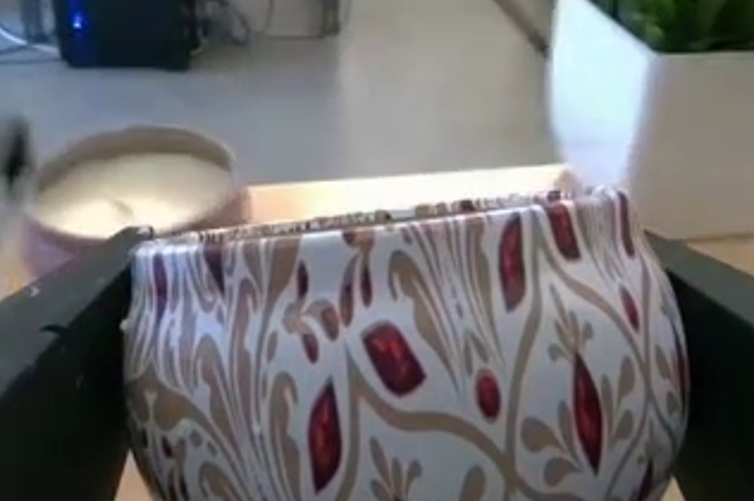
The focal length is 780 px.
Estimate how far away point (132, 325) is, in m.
0.08
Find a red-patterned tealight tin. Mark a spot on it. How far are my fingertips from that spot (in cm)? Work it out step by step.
Where the fingertips would meet: at (382, 275), depth ≈ 11.0 cm
Red-patterned tealight tin: at (390, 373), depth ≈ 6.9 cm
Ahead = object depth − fingertip depth = 6.9 − 11.0 = -4.1 cm
Right of the fingertips ≈ -0.3 cm
Down from the fingertips ≈ 0.2 cm
Distance = √(ahead² + right² + down²) = √((-4.1)² + (-0.3)² + 0.2²) = 4.1 cm
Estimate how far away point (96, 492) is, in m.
0.09
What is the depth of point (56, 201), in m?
0.21
